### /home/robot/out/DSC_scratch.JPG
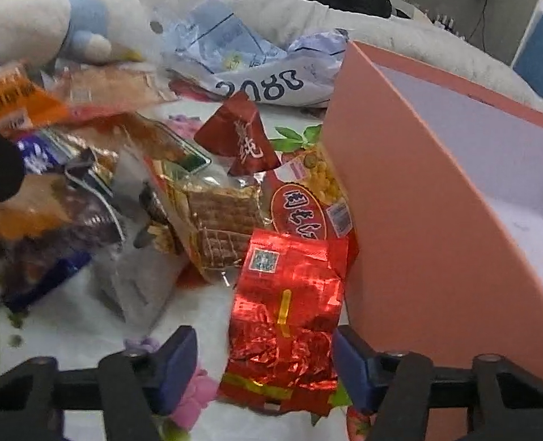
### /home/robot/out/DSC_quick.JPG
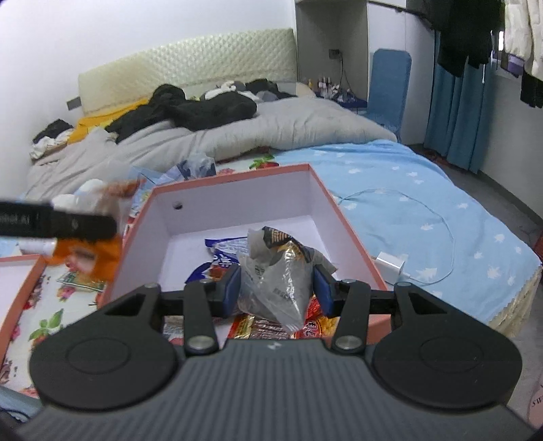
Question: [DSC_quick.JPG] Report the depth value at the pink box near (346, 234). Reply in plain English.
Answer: Relative to the camera, the pink box near (346, 234) sits at a depth of 12.1 inches.

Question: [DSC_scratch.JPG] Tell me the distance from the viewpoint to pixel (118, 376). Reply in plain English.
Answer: The picture puts pixel (118, 376) at a depth of 3.1 inches.

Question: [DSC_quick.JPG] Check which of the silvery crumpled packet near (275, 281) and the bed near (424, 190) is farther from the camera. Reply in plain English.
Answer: Checking the silvery crumpled packet near (275, 281) against the bed near (424, 190), the farther from the camera turns out to be the bed.

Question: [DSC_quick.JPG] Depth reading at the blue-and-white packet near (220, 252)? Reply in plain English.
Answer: The distance from the camera to the blue-and-white packet near (220, 252) comes out to 15.2 inches.

